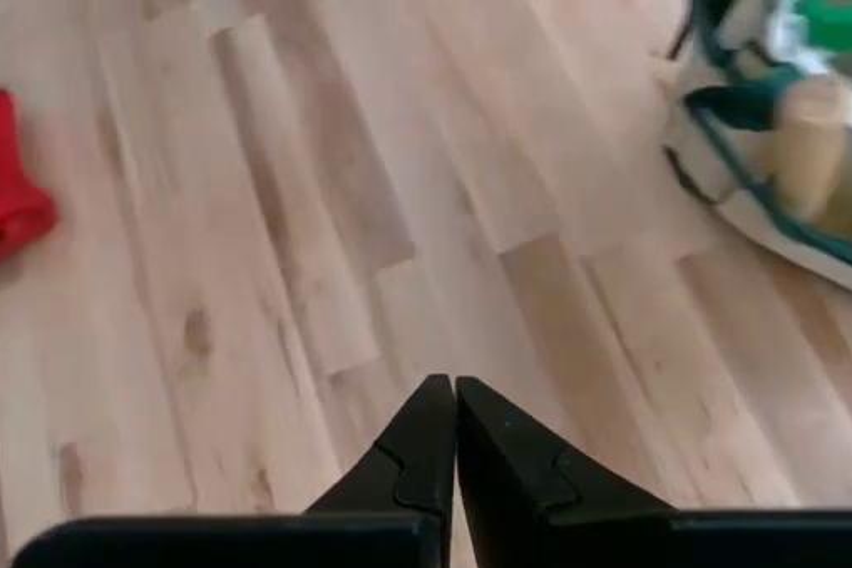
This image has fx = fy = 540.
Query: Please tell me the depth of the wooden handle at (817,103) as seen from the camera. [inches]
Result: Its depth is about 6.9 inches.
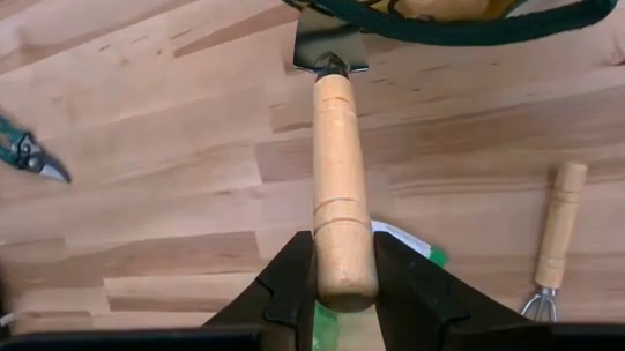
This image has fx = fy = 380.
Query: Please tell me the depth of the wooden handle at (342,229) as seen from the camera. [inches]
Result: Its depth is about 3.9 inches.
